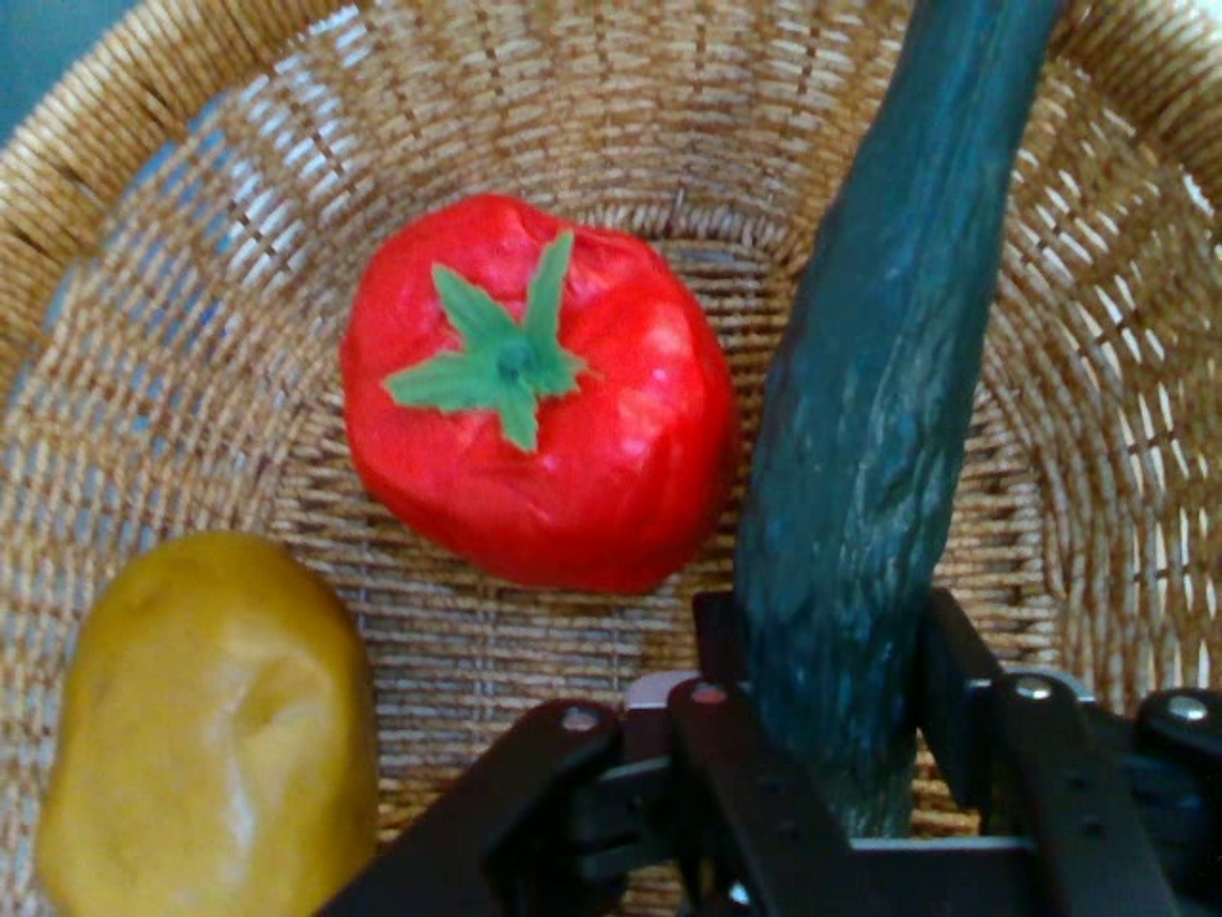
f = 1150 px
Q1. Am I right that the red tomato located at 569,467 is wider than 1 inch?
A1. yes

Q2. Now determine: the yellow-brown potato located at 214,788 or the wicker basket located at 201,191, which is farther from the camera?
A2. the wicker basket

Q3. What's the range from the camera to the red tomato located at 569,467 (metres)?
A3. 0.196 metres

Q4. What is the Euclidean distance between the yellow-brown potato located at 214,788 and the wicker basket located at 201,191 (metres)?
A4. 0.124 metres

